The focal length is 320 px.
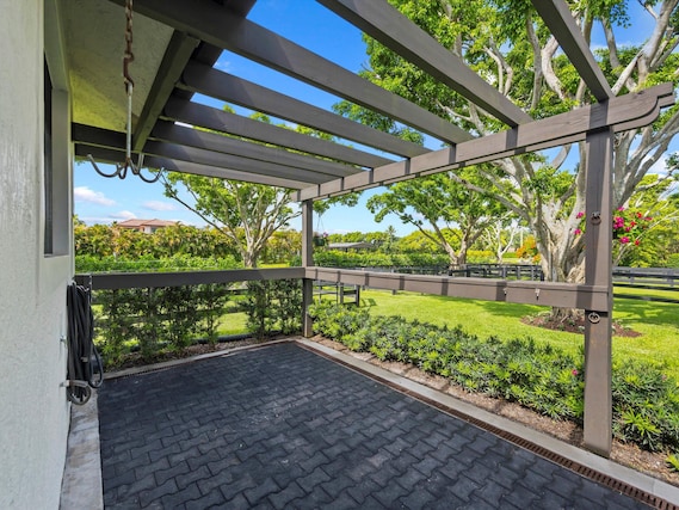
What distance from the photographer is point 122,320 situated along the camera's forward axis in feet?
15.5

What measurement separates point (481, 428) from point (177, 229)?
16079 mm

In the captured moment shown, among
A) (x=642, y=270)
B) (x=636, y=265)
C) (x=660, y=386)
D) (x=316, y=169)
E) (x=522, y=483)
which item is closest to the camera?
(x=522, y=483)

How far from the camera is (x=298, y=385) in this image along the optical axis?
4103 mm

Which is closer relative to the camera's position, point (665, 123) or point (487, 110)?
point (487, 110)

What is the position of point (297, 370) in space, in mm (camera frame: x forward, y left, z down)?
(4569, 593, 1650)

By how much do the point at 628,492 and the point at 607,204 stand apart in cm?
220

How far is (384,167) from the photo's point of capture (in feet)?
14.7

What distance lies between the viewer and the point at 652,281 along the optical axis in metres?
13.3

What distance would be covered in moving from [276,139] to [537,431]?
3.89m

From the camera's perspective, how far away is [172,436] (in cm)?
301

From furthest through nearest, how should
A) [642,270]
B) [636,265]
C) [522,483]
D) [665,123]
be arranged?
[636,265], [642,270], [665,123], [522,483]

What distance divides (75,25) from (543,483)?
4508mm

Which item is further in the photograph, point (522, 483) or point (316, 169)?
point (316, 169)

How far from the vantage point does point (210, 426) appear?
10.4 feet

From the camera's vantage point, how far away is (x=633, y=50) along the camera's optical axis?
21.9ft

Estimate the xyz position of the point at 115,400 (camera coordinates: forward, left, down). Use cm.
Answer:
(370, 257, 167)

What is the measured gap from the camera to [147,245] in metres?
15.3

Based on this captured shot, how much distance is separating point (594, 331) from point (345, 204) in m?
11.8

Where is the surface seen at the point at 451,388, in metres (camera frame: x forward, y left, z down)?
(3.94, -1.39, 1.65)

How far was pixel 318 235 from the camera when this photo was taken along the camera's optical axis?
17090mm

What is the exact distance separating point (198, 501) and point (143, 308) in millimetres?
3452
